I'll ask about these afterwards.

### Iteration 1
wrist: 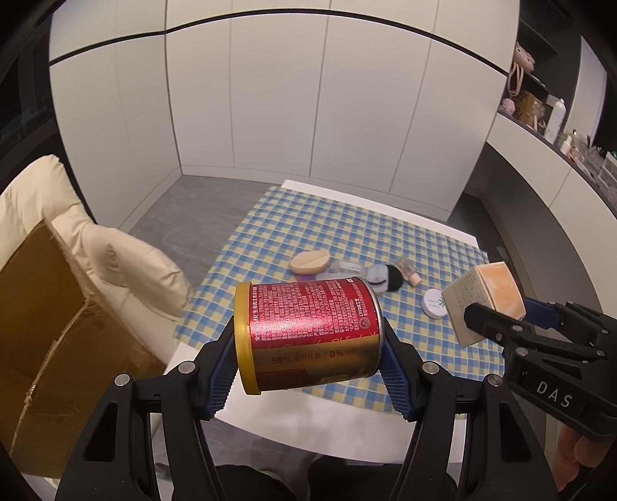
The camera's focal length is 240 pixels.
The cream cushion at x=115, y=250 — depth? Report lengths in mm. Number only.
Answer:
316
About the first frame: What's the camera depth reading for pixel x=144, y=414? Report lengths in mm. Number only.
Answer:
56

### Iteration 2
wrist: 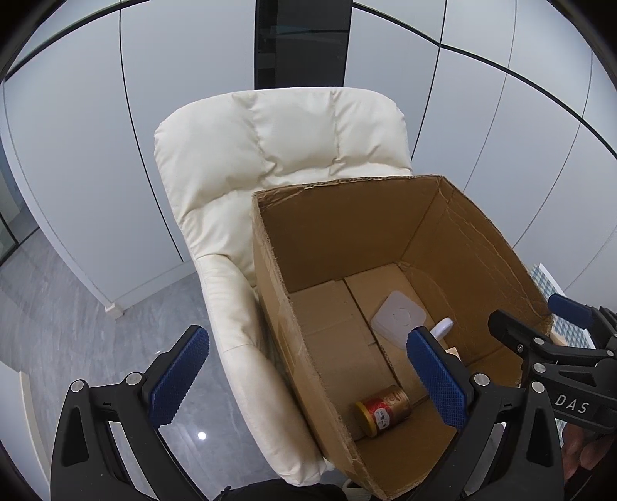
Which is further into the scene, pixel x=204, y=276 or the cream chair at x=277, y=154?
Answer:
cream chair at x=277, y=154
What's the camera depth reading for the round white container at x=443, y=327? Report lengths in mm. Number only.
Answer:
342
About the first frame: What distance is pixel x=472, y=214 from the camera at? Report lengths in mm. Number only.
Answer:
1456
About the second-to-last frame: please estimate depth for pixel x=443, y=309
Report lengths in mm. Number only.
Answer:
362
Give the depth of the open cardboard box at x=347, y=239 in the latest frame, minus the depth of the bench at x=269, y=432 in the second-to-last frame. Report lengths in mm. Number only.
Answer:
104
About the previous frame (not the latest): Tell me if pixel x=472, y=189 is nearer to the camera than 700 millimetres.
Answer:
Nope.
